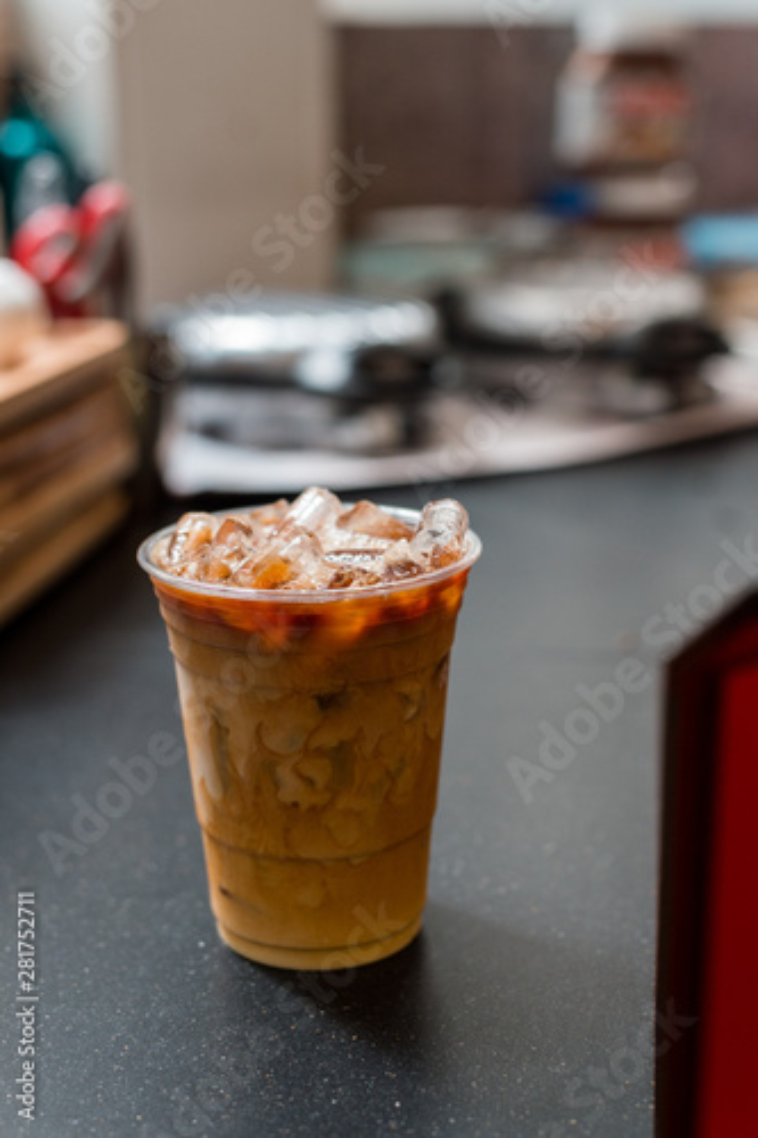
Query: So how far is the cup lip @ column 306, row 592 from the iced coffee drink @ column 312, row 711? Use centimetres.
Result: It's about 3.9 centimetres.
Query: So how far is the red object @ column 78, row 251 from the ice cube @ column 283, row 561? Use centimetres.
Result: It's about 49.9 centimetres.
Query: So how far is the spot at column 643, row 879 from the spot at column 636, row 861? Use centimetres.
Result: It's about 1.2 centimetres.
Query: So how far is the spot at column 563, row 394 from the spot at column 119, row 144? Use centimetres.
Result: It's about 35.5 centimetres.
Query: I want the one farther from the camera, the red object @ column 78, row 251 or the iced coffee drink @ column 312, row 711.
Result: That would be the red object.
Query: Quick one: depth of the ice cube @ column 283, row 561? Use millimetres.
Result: Approximately 534 millimetres.
